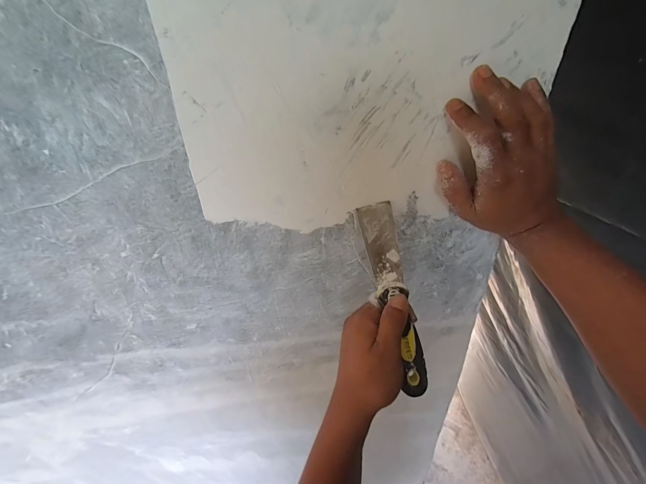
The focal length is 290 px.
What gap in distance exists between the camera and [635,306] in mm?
225

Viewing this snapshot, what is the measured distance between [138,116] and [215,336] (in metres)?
0.290

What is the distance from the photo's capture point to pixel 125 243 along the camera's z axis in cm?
31.3

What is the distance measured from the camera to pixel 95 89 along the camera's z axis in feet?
0.761

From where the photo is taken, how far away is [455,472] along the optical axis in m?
1.208

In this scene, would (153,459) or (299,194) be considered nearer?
(299,194)

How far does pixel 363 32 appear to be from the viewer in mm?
228

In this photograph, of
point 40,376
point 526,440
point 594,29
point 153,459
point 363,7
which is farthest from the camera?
point 526,440

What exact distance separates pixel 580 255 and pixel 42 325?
1.970ft

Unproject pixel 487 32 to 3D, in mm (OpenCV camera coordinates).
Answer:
(132, -168, 232)

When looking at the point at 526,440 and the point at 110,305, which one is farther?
the point at 526,440

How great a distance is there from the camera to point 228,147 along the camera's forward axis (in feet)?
0.874

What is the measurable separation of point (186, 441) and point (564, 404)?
75.6 centimetres

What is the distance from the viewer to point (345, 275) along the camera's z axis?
0.368 meters

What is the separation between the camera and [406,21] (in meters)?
0.225

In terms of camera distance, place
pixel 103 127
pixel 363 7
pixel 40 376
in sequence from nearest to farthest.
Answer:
pixel 363 7
pixel 103 127
pixel 40 376

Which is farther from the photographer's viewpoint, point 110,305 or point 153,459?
point 153,459

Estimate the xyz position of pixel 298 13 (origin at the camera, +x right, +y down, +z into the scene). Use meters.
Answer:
(-0.019, -0.173, 0.217)

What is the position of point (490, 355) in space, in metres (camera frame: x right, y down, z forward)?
(0.488, 0.331, 0.840)

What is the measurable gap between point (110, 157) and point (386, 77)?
10.09 inches

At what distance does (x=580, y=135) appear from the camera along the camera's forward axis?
0.335 metres

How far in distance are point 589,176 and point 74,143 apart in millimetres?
549

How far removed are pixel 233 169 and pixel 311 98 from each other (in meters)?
0.098
